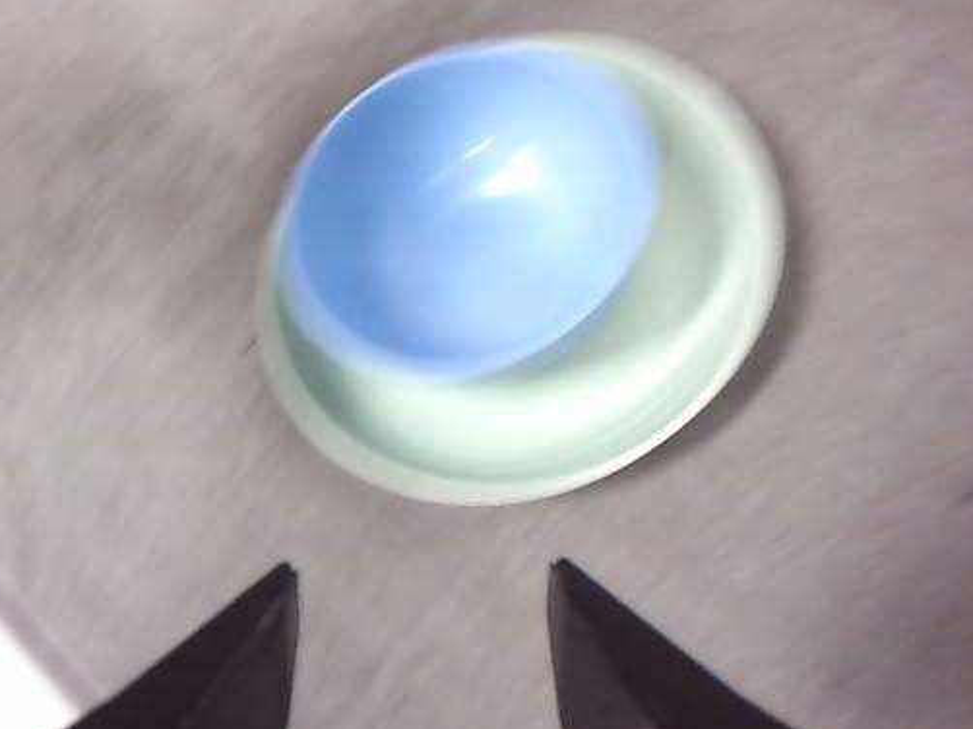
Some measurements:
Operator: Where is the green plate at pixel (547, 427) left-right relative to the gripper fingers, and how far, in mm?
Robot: 48 millimeters to the right, roughly.
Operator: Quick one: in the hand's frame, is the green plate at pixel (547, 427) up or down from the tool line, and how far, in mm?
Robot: Move the gripper 63 millimeters down.
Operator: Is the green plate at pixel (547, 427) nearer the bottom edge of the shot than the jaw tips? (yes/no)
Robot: No.
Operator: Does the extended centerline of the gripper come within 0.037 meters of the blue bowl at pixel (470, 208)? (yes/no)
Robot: yes
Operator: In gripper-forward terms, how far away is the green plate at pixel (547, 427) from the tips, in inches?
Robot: The green plate at pixel (547, 427): 8 inches.
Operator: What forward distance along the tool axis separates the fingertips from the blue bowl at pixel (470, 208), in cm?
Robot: 27 centimeters.
